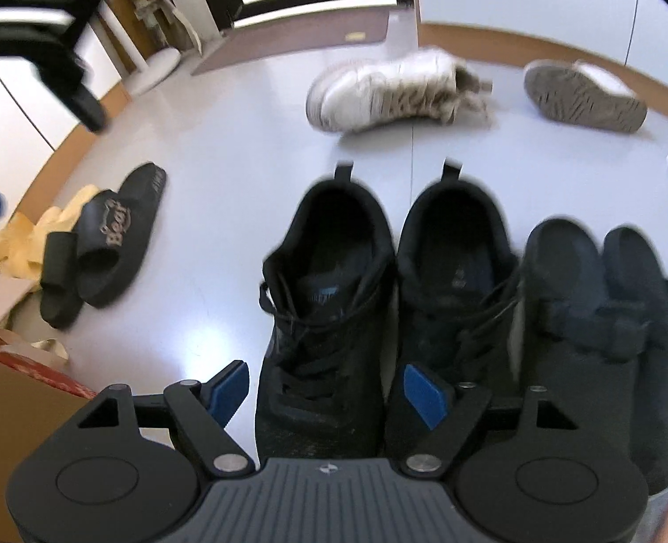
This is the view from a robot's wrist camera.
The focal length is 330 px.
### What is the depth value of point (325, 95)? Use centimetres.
Around 39.0 cm.

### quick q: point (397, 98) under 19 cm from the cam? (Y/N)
N

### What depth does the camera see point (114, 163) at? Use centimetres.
64.1 cm or so.

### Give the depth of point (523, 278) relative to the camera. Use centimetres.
Estimated at 28.8 cm.

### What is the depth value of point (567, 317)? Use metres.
0.206 m.

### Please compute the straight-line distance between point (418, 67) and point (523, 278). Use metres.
Just about 0.332 m.

